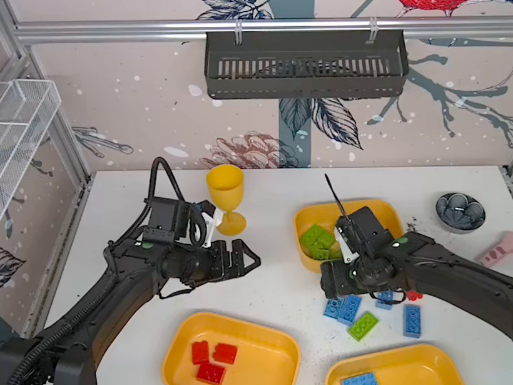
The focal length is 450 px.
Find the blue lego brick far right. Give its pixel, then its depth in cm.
(411, 313), 94.6 cm
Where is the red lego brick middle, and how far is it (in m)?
(224, 353), 0.902 m
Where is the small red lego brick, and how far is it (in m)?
(199, 350), 0.910 m
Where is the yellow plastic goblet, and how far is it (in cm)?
(227, 180), 103.5 cm
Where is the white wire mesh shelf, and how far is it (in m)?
(15, 126), 0.909 m
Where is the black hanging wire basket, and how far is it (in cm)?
(237, 67), 97.2 cm
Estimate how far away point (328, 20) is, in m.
0.99
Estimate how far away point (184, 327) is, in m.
0.89
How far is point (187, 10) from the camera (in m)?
0.97
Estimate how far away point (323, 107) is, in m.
1.16
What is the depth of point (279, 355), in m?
0.90
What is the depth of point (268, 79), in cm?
108.9
